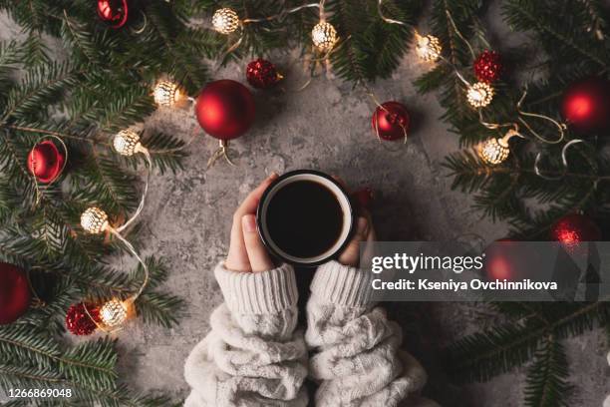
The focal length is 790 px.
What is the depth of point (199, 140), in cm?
80.6
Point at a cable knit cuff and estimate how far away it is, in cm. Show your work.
Location: (258, 289)
Edge pixels: (220, 287), (297, 291)
Size in the image = sqrt((297 - 220)^2 + (291 - 287)^2) = 77 px
Physical size: about 7.1 cm
Depth = focal length * physical size / size in the image = 790 * 7.1 / 77 = 72.8 cm
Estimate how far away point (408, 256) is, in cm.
78.9
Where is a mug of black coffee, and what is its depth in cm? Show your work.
Location: (305, 217)
Edge pixels: (264, 192), (346, 243)
Size in the image = sqrt((346 - 264)^2 + (243 - 192)^2) = 97 px
Physical size: about 8.8 cm
Depth = focal length * physical size / size in the image = 790 * 8.8 / 97 = 71.7 cm
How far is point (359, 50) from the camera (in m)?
0.775
